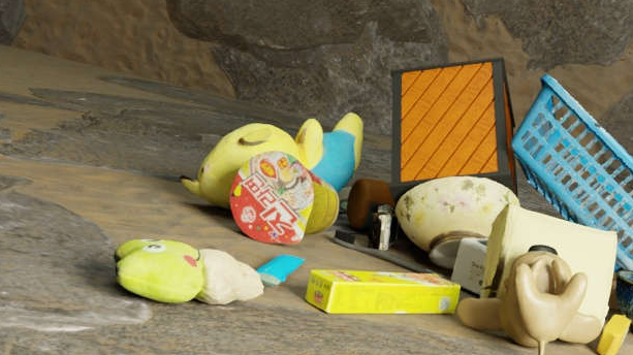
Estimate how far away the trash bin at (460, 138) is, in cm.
116.5
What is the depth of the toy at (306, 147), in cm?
117.7
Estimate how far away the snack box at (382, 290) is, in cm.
86.5
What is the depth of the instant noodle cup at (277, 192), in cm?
108.1
